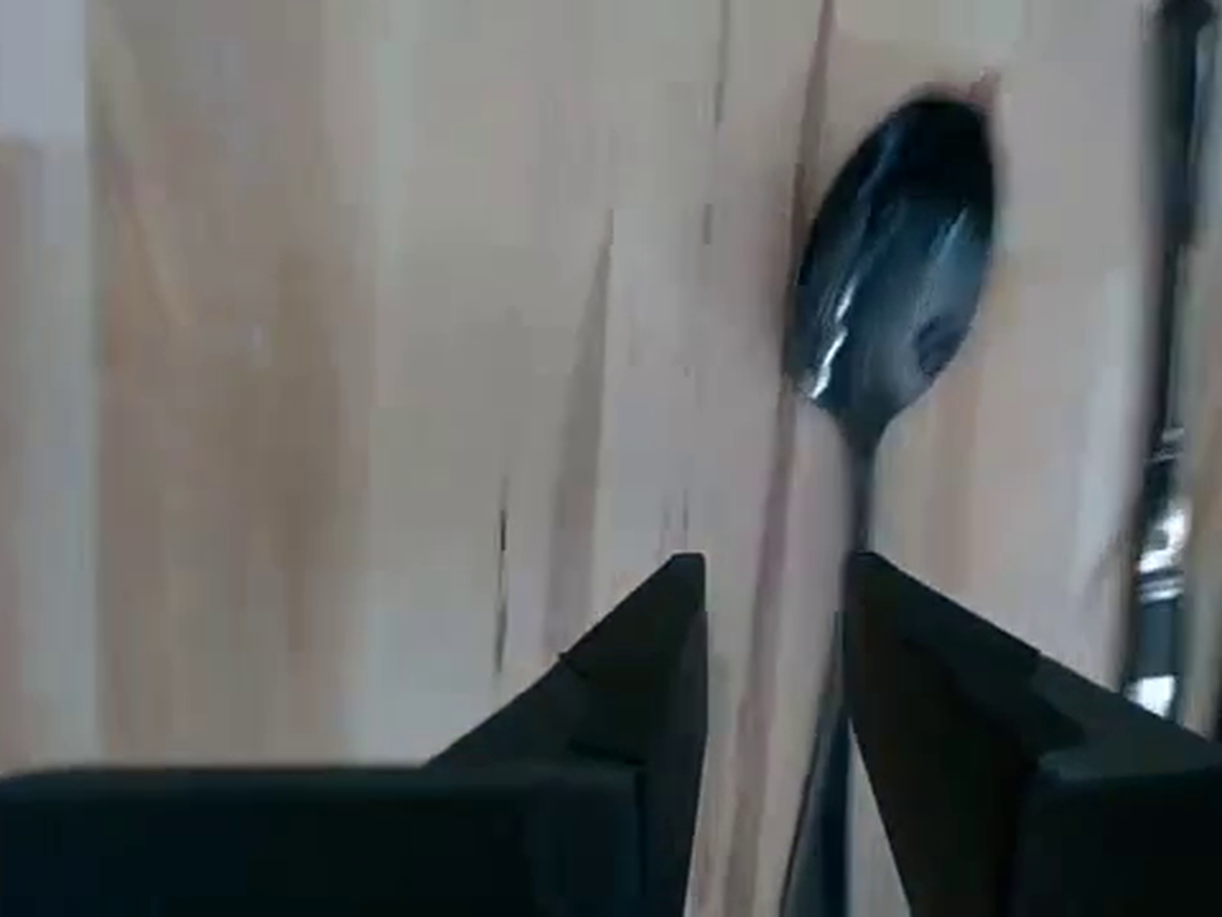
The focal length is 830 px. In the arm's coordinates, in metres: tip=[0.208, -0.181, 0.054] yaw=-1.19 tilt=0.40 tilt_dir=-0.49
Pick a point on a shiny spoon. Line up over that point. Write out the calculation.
Shiny spoon: pixel (902, 233)
Where the gripper would land: (639, 514)
Error right in the picture ≈ 0.050 m
Error up in the picture ≈ 0.058 m
Picture right, in the arm's axes = (cos(yaw), sin(yaw)) = (cos(-1.19), sin(-1.19)) = (0.372, -0.928)
Picture up, in the arm's axes = (-sin(yaw), cos(yaw)) = (0.928, 0.372)
Move = error right * picture right + error up * picture up = 0.050 * (0.372, -0.928) + 0.058 * (0.928, 0.372) = (0.072, -0.025) m
Target = tip + move = (0.208, -0.181) + (0.072, -0.025) = (0.280, -0.206) m
Length of the move = sqrt(0.072^2 + (-0.025)^2) = 0.076 m
Lined up before moving (within 0.02 m)? 0.076 >= 0.02, so no
